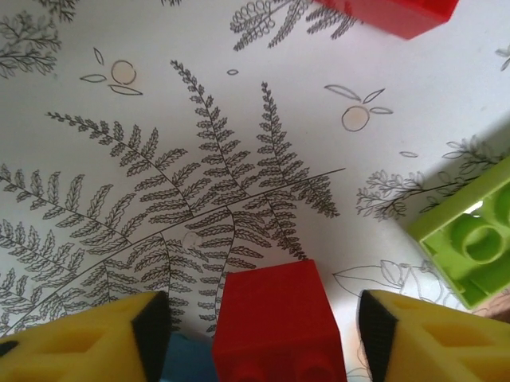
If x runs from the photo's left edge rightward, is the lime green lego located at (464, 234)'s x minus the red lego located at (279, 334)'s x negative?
no
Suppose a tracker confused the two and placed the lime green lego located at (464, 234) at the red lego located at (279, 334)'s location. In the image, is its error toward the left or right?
left
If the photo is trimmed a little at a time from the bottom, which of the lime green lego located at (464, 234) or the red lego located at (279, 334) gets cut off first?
the red lego
